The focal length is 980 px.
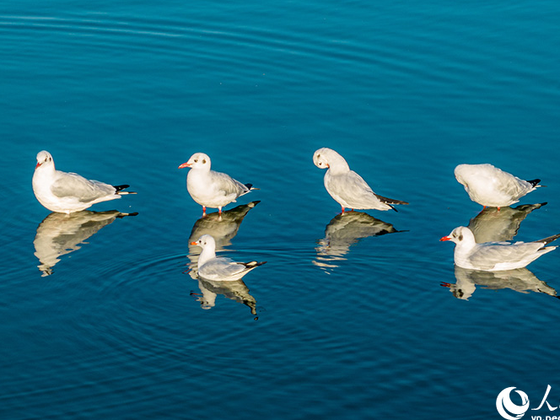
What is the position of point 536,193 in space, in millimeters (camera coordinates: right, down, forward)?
(5028, -322, 19033)

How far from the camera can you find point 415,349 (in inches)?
527

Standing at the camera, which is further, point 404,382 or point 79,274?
point 79,274

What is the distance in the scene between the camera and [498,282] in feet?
51.6

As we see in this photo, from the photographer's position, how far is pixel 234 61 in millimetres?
26043

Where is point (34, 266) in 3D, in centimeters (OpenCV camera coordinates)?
(-400, 93, 1600)

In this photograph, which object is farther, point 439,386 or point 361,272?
point 361,272

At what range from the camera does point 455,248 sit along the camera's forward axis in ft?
52.9

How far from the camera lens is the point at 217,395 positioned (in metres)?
12.3

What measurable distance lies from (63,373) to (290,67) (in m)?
14.5

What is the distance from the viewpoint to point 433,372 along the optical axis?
12.8 meters

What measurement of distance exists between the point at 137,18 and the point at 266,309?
1686 cm

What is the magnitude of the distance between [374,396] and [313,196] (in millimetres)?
7294

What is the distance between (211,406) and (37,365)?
2560 mm

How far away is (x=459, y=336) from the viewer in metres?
13.7

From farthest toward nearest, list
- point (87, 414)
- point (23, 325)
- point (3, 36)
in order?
point (3, 36)
point (23, 325)
point (87, 414)

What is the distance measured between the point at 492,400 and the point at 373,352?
184cm

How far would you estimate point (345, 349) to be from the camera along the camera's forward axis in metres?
13.4

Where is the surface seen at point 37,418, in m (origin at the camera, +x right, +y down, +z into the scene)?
(-2.92, 2.51, 11.82)

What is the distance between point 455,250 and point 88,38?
15.4 metres

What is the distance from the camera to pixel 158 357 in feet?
43.2

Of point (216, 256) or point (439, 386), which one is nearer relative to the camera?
point (439, 386)

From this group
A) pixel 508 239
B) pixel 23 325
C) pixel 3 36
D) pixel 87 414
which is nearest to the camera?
pixel 87 414
